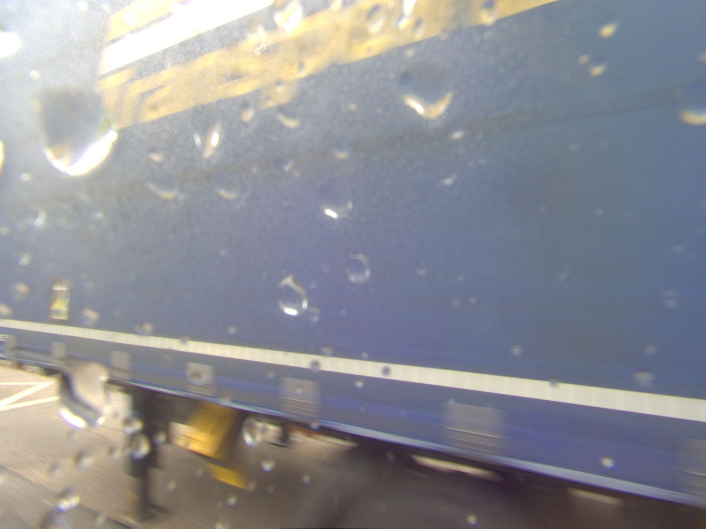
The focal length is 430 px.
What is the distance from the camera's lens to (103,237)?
2.17m

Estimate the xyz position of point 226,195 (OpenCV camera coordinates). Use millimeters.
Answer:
(-474, -248, 1599)

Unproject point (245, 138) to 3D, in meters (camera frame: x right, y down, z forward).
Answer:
(-0.39, -0.44, 1.57)

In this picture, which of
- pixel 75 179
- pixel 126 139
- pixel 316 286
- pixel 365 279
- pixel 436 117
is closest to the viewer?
pixel 436 117

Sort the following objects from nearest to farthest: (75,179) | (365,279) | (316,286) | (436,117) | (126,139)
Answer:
(436,117)
(365,279)
(316,286)
(126,139)
(75,179)

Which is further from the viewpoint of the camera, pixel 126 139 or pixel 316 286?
pixel 126 139

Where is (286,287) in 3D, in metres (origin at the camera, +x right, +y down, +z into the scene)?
(-0.26, 0.09, 1.65)

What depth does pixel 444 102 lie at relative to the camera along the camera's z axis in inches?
46.6

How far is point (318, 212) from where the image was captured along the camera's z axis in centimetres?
142

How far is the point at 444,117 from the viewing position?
1180mm

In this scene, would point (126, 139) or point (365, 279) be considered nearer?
point (365, 279)

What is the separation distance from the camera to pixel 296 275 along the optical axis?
1630 mm

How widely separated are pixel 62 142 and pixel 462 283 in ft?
7.64

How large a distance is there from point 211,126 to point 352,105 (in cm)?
73

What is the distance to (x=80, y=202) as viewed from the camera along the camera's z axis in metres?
2.29

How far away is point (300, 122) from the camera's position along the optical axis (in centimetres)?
145

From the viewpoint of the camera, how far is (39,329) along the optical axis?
2344 millimetres

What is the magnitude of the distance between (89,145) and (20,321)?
1169mm

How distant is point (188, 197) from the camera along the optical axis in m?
1.90

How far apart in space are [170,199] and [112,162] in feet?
1.63

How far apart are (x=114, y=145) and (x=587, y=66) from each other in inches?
81.3

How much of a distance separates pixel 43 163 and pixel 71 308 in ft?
2.86

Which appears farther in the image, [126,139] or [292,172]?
[126,139]
